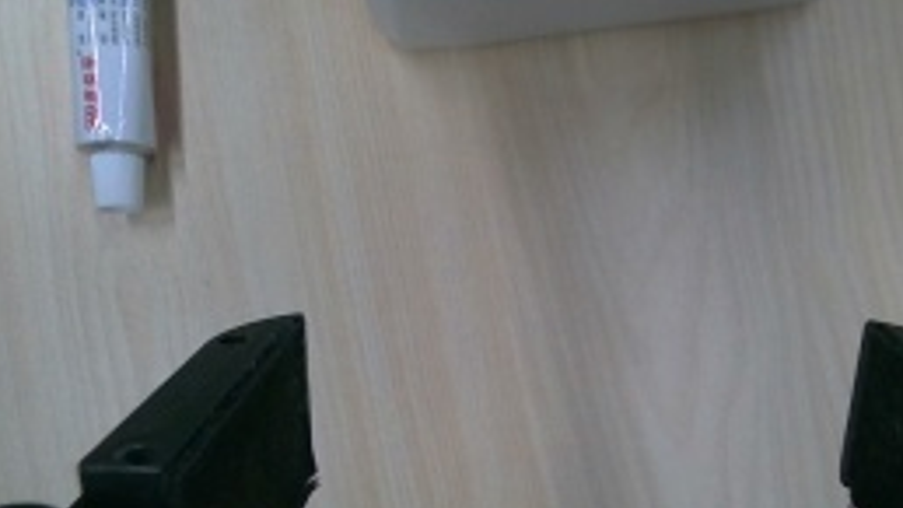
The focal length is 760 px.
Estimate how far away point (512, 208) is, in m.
0.253
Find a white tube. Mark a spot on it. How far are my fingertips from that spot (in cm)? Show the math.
Where the fingertips would meet: at (563, 348), depth ≈ 11.2 cm
White tube: at (131, 145), depth ≈ 22.2 cm
Forward = object depth − fingertip depth = 22.2 − 11.2 = 11.0 cm
Right of the fingertips ≈ -11.8 cm
Down from the fingertips ≈ -5.3 cm
Distance = √(forward² + right² + down²) = √(11.0² + (-11.8)² + (-5.3)²) = 17.0 cm
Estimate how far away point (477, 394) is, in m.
0.254
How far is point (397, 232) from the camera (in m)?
0.249
